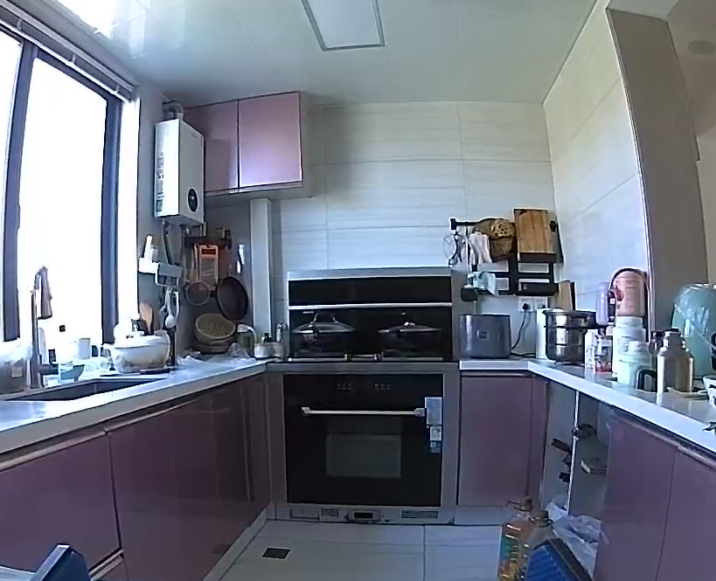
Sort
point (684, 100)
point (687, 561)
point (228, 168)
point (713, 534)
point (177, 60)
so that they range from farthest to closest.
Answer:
point (228, 168) > point (177, 60) > point (684, 100) > point (687, 561) > point (713, 534)

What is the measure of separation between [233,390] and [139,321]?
57.1cm

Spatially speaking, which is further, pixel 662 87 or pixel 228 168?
pixel 228 168

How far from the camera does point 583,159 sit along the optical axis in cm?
236.3

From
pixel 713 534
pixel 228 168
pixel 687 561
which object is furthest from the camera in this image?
pixel 228 168

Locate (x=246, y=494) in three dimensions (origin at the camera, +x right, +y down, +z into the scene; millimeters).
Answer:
(-486, 892, 2199)

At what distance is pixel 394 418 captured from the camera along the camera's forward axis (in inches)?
94.43

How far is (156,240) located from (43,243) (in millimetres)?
669

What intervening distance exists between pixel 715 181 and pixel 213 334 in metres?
3.197

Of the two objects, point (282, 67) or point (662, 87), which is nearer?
point (662, 87)

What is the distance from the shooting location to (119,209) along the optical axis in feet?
7.819

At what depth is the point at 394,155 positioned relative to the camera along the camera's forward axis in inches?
119.68

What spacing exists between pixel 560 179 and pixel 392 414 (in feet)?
5.189

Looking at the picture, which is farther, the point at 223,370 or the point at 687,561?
the point at 223,370

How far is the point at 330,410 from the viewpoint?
2.429 metres

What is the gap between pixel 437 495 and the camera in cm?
235.7

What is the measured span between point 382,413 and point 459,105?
1.848 meters

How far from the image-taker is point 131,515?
118.3 cm

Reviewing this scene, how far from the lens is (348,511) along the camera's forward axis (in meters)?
2.399

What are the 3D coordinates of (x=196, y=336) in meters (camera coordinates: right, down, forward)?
(-0.875, 0.238, 2.819)

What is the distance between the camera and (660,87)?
1703 mm

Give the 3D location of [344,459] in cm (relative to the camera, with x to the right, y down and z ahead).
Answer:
(-5.6, 78.5, 241.9)

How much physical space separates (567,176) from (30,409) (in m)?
2.612
